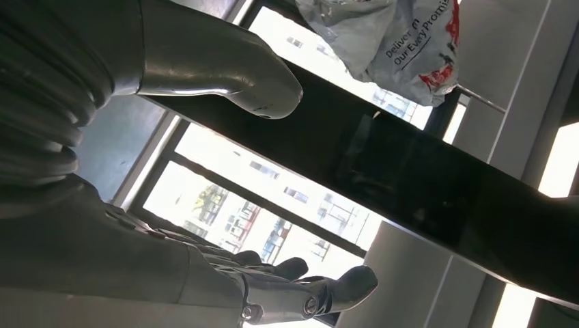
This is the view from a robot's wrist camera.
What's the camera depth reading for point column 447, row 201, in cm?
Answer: 42 centimetres
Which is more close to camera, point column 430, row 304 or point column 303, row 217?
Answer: point column 430, row 304
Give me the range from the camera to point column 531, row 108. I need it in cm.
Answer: 281 centimetres
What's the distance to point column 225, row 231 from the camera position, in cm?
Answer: 268 centimetres
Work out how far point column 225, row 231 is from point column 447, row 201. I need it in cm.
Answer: 246 centimetres
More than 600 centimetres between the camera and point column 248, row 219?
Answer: no
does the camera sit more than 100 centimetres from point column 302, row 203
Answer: yes
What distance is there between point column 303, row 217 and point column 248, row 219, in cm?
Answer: 51 centimetres
